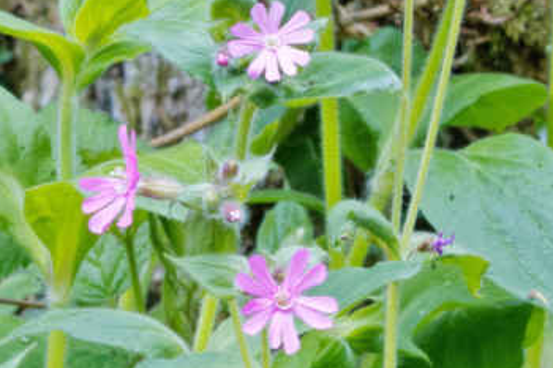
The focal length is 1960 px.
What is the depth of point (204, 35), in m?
0.42
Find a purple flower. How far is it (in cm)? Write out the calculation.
Pixel: (285, 299)
Endpoints: (234, 283), (335, 313)
Size in pixels = sqrt((335 - 234)^2 + (313 - 283)^2) = 105 px
Actual size ≈ 2.1 cm
Depth = focal length * actual size / size in pixels = 1960 * 2.1 / 105 = 39.2 cm
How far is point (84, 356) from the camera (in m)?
0.51
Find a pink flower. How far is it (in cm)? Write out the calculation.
Pixel: (112, 190)
Endpoints: (97, 231), (133, 131)
Size in pixels = sqrt((133 - 97)^2 + (231 - 131)^2) = 106 px
Actual size ≈ 2.2 cm
Depth = focal length * actual size / size in pixels = 1960 * 2.2 / 106 = 40.7 cm
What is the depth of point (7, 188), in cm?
46.9
